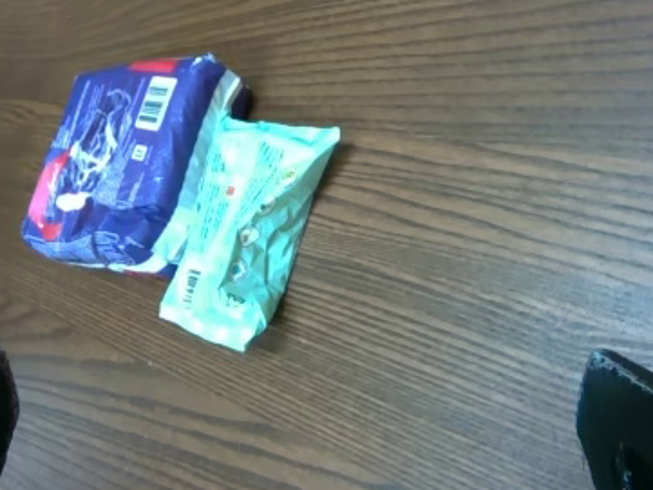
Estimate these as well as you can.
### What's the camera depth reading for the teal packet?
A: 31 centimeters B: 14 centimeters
A

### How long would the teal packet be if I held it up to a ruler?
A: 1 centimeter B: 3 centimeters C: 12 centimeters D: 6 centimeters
C

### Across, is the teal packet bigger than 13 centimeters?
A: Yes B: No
B

